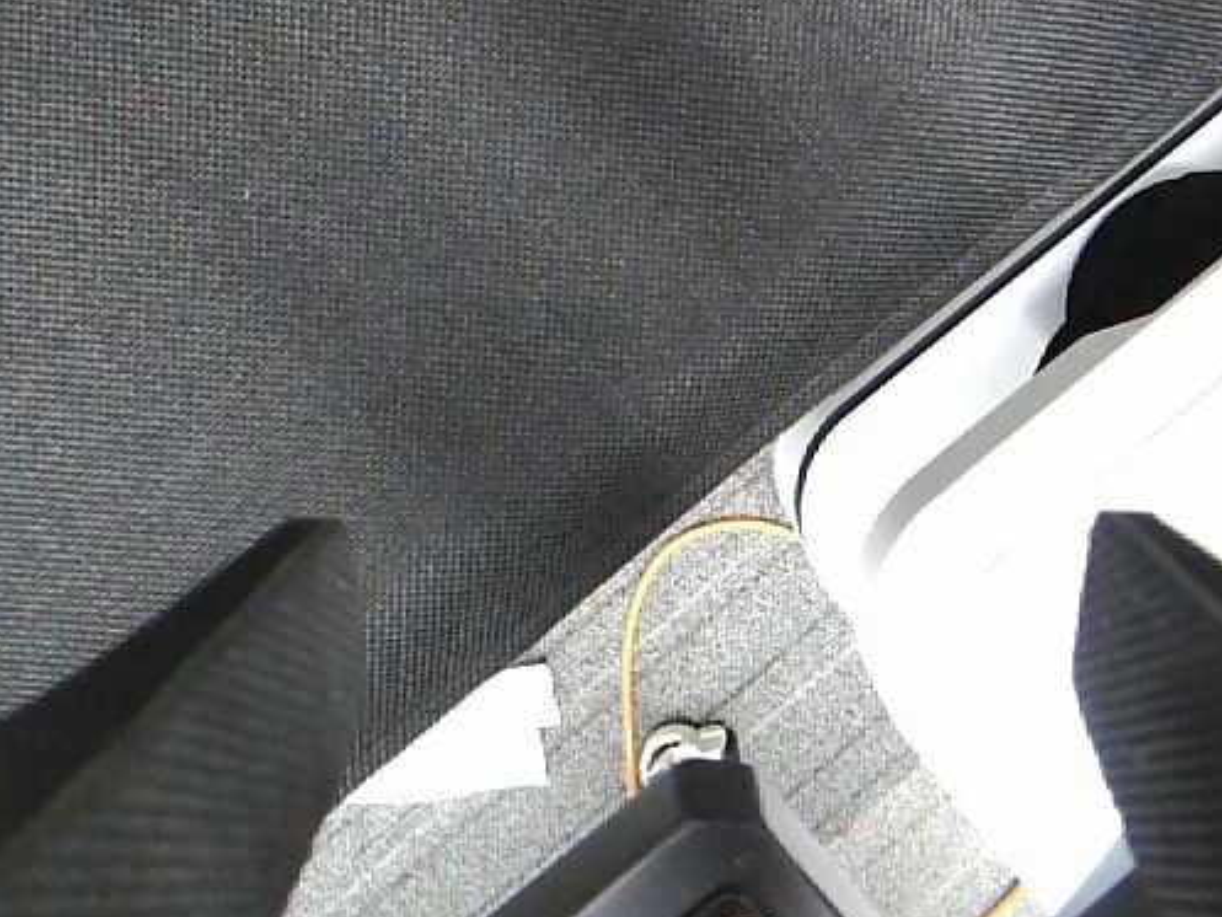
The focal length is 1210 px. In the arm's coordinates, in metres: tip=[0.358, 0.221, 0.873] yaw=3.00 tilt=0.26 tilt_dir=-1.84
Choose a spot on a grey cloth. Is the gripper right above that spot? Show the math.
Grey cloth: at (451, 138)
Going straight down, the gripper lands at: (680, 367)
Gap right in the picture: about -0.048 m
Gap up in the picture: about 0.048 m
Picture right, in the arm's axes = (cos(yaw), sin(yaw)) = (cos(3.00), sin(3.00)) = (-0.990, 0.141)
Picture up, in the arm's axes = (-sin(yaw), cos(yaw)) = (-0.141, -0.990)
Move = gap right * picture right + gap up * picture up = -0.048 * (-0.990, 0.141) + 0.048 * (-0.141, -0.990) = (0.041, -0.054) m
Goal = tip + move = (0.358, 0.221) + (0.041, -0.054) = (0.399, 0.167) m
Length of the move = sqrt(0.041^2 + (-0.054)^2) = 0.068 m
Lined up (within 0.02 m)? 0.068 >= 0.02, so no
